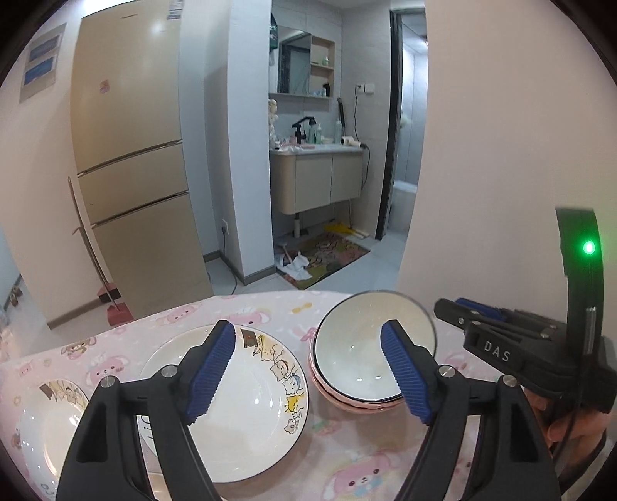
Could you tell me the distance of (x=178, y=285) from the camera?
1.14 meters

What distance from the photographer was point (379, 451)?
18.0 cm

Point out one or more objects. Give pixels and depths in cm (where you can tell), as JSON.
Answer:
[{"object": "beige fridge", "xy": [131, 162], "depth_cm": 73.5}, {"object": "pink cartoon tablecloth", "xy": [347, 455], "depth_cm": 17.9}, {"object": "plain wall", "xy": [501, 154]}]

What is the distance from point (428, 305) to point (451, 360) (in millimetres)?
240

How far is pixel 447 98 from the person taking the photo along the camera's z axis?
0.972 ft

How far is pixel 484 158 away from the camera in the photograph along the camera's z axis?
29.6 cm

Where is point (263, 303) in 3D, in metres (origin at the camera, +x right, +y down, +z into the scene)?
(-0.074, 0.071, 0.379)

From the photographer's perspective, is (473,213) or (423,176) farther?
(423,176)

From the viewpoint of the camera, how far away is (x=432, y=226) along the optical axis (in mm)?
433

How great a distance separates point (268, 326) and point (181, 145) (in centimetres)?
94.3

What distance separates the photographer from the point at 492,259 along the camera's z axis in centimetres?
34.4

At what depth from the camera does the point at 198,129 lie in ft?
4.16

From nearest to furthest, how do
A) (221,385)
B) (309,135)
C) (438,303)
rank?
(438,303) → (221,385) → (309,135)

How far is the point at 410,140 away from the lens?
266.8 centimetres

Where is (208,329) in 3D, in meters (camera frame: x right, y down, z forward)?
(-0.135, 0.094, 0.290)

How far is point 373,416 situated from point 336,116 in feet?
7.19

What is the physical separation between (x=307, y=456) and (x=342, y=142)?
1.95 m

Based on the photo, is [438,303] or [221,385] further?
[221,385]
